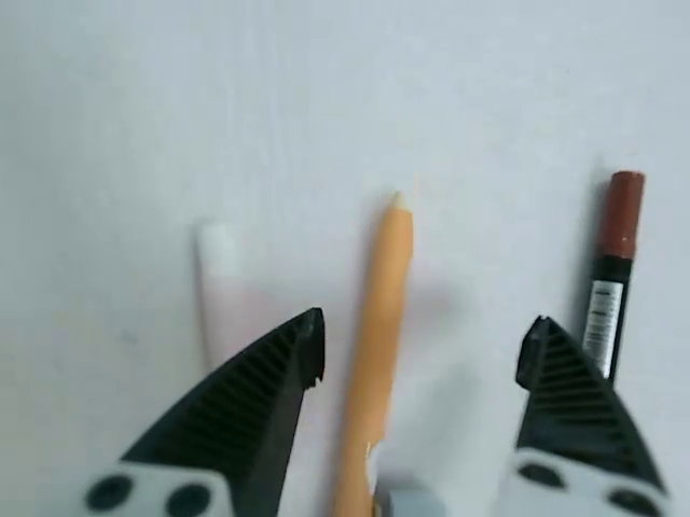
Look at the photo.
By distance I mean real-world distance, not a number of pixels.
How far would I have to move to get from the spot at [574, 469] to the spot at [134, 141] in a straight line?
14.0 cm

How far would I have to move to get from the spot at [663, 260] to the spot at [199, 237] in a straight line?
14.8 cm

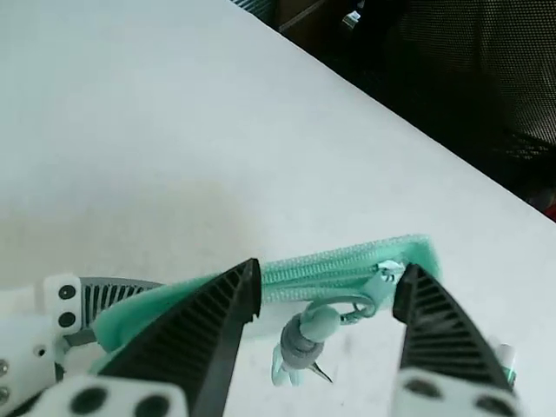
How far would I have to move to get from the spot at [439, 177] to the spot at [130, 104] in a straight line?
33.7 cm

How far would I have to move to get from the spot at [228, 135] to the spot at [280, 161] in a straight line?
6.0 cm

